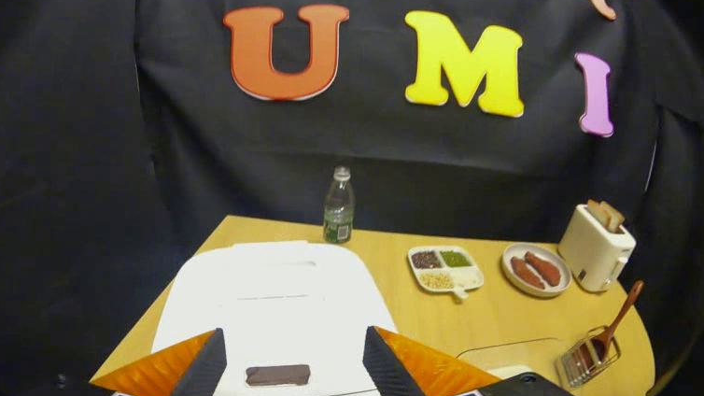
[INFO] spatial distance the spot at x=492, y=164 to the wood table seen at x=500, y=320: 0.48 m
[INFO] spatial distance the spot at x=70, y=133 to the spot at x=266, y=96: 0.49 m
[INFO] spatial distance the spot at x=71, y=275 to the spot at x=143, y=79: 0.62 m
[INFO] spatial distance the spot at x=200, y=101 to the spot at x=106, y=336: 0.79 m
[INFO] the wood table seen at x=500, y=320 z distance from camera: 0.44 m
